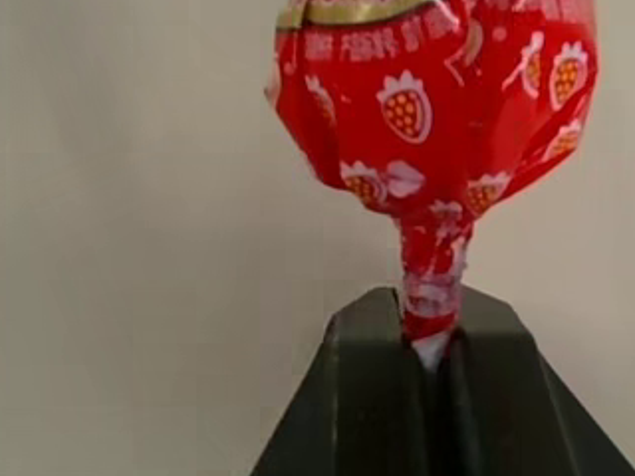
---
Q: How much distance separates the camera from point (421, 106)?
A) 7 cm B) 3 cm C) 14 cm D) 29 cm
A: A
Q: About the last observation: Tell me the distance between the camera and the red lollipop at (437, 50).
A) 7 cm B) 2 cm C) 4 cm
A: A
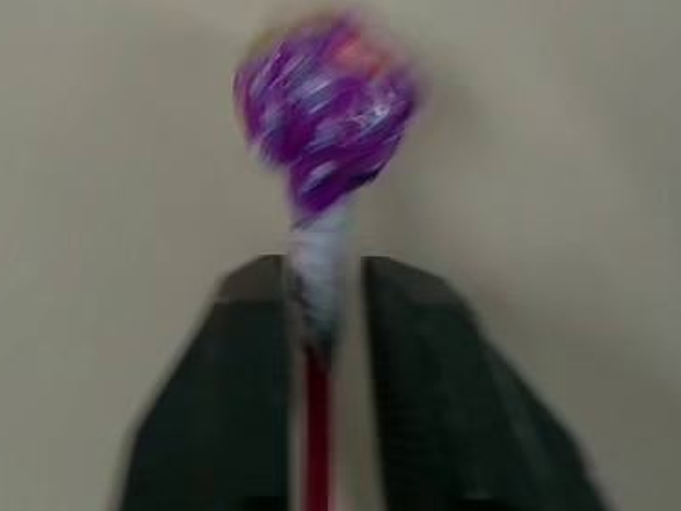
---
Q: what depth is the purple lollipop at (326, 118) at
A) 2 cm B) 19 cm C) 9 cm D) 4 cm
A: C
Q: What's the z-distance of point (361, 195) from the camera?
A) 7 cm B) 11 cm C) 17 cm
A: B
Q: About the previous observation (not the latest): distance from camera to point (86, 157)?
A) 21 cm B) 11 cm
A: B
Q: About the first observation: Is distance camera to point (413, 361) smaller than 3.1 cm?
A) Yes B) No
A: B
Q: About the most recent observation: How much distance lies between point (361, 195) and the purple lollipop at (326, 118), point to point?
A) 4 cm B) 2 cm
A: B
